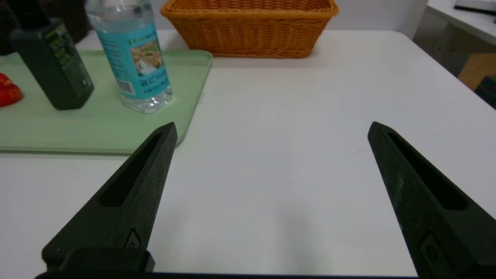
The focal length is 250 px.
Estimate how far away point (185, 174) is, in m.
0.254
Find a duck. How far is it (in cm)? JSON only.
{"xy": [7, 90], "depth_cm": 34.3}
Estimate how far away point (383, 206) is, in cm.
22.3
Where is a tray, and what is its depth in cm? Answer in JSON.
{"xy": [97, 132], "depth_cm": 30.3}
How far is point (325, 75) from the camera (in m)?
0.408
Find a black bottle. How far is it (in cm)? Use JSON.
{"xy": [52, 62], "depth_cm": 29.4}
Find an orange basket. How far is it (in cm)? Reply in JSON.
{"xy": [250, 29], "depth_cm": 41.3}
